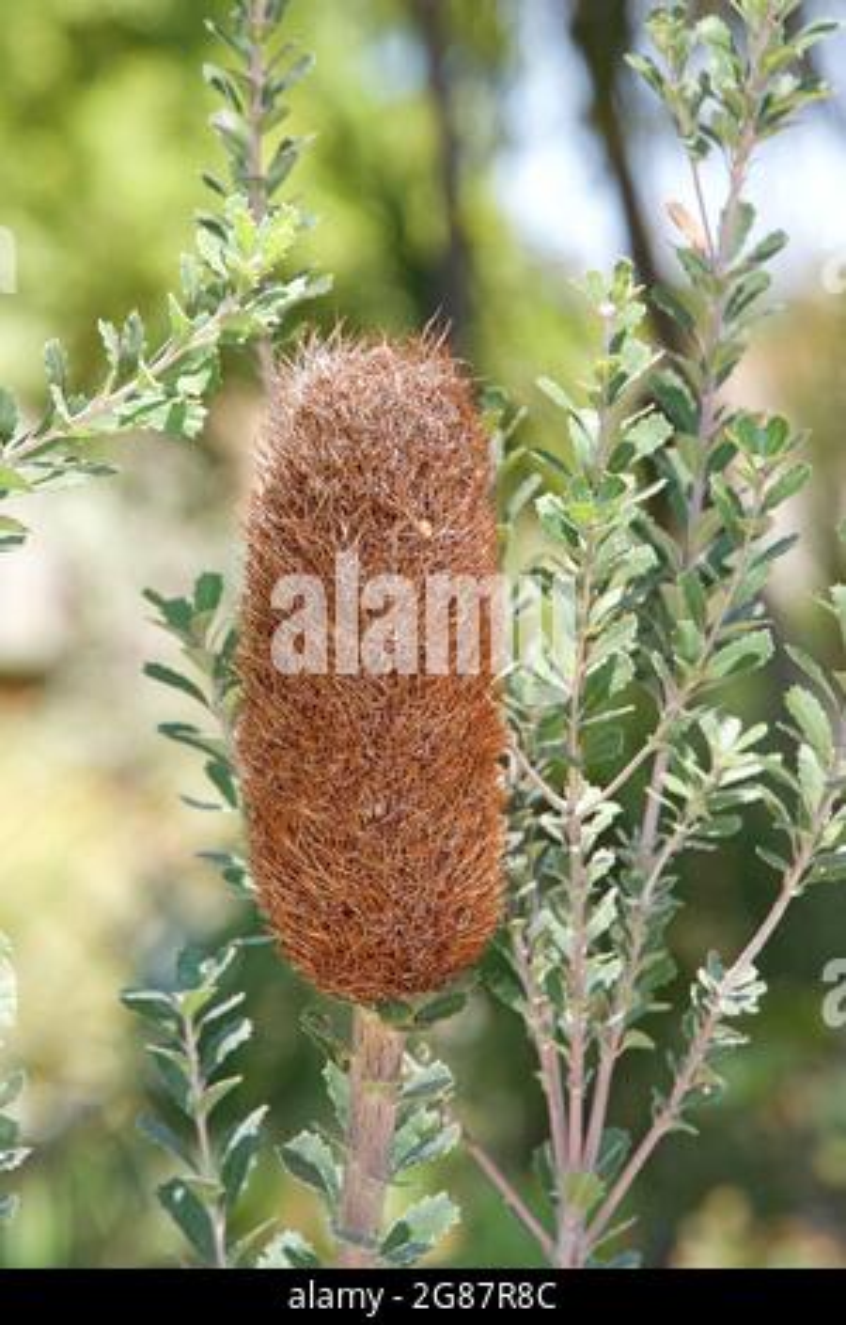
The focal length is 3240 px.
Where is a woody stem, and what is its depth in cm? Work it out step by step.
Location: (368, 1137)
Edge pixels: (359, 1267), (376, 1013)
Size in the image = sqrt((376 - 359)^2 + (1267 - 1013)^2) = 255 px
Real size ≈ 6.6 cm
Depth = focal length * real size / size in the image = 3240 * 6.6 / 255 = 83.9 cm
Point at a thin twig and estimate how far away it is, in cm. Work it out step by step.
Location: (509, 1196)
Edge pixels: (463, 1131), (554, 1255)
Size in the image = sqrt((554 - 463)^2 + (1255 - 1131)^2) = 154 px
Real size ≈ 4.3 cm
Depth = focal length * real size / size in the image = 3240 * 4.3 / 154 = 90.5 cm
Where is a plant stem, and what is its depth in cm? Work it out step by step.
Location: (706, 1030)
Edge pixels: (593, 1239), (830, 799)
Size in the image = sqrt((830 - 593)^2 + (1239 - 799)^2) = 500 px
Real size ≈ 13.5 cm
Depth = focal length * real size / size in the image = 3240 * 13.5 / 500 = 87.5 cm
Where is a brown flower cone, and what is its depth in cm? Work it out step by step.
Location: (373, 740)
Edge pixels: (362, 345), (379, 999)
Size in the image = sqrt((379 - 362)^2 + (999 - 345)^2) = 654 px
Real size ≈ 16.2 cm
Depth = focal length * real size / size in the image = 3240 * 16.2 / 654 = 80.3 cm
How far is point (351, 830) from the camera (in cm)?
80.1
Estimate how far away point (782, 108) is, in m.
0.845
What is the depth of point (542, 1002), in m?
0.886
